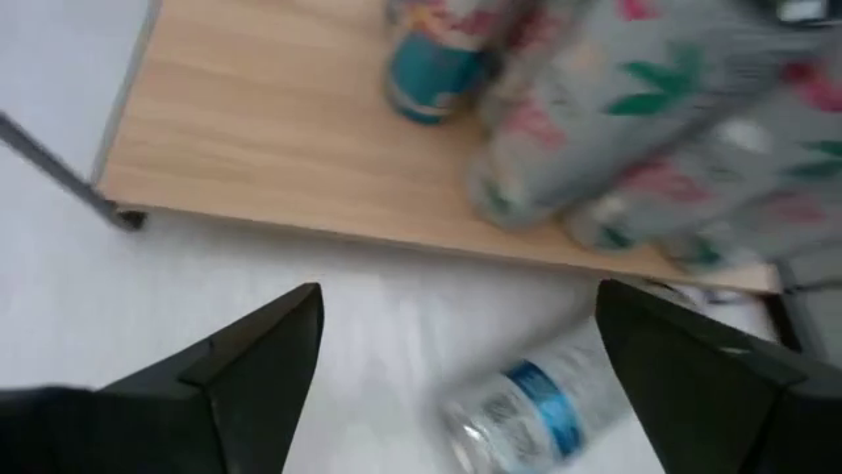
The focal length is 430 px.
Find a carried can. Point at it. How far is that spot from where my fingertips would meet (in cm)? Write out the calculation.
Where the fingertips would meet: at (460, 311), depth ≈ 10.9 cm
Carried can: at (445, 28), depth ≈ 18.4 cm
Forward = object depth - fingertip depth = 18.4 - 10.9 = 7.5 cm
Right of the fingertips ≈ 0.1 cm
Down from the fingertips ≈ -10.9 cm
Total distance = sqrt(forward^2 + right^2 + down^2) = sqrt(7.5^2 + 0.1^2 + (-10.9)^2) = 13.2 cm
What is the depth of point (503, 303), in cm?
27.9
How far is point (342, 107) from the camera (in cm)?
24.4
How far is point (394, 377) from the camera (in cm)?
24.6
